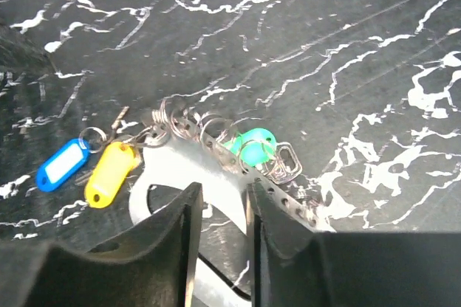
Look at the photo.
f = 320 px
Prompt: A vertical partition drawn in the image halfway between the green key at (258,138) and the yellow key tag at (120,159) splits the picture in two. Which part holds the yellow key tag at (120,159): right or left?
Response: left

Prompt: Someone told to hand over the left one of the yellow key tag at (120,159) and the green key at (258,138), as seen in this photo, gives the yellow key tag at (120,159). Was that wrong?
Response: no

